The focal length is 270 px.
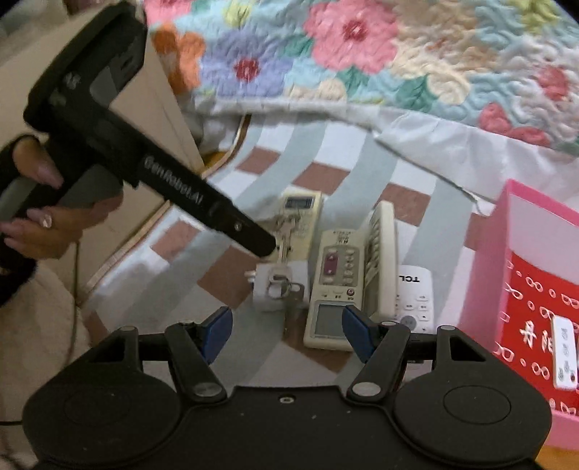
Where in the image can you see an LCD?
[299,203]

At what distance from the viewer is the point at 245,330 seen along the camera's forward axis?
266 millimetres

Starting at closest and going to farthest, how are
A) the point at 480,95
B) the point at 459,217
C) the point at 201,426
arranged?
the point at 201,426
the point at 480,95
the point at 459,217

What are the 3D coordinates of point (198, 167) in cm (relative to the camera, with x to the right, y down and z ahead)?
(-17.3, -16.6, 50.2)

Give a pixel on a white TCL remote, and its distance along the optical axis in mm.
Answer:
[416, 300], 235 mm

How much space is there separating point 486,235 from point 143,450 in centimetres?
31.8

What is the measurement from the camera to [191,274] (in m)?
0.33

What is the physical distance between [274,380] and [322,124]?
39.8 cm

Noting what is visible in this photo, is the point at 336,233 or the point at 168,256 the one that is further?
the point at 168,256

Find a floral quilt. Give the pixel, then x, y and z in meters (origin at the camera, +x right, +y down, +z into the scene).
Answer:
[362, 54], at (0.116, -0.296, 0.317)

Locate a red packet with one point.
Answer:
(532, 289)

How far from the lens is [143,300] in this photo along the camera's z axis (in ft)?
1.03

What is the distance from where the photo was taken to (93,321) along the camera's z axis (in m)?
0.31

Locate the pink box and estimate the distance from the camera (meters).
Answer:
(485,289), 0.180 meters

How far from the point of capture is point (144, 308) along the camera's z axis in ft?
1.00

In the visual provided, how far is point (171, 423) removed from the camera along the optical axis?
0.142ft

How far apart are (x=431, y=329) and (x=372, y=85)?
0.34 meters

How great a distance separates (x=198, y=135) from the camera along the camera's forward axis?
0.50 meters

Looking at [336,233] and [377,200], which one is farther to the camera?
[377,200]

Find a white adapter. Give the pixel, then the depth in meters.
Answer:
[268,289], 0.261 meters

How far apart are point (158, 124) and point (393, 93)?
0.38 metres

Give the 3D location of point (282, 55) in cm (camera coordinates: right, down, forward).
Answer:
(-0.5, -32.6, 36.4)

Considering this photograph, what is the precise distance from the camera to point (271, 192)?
0.40m
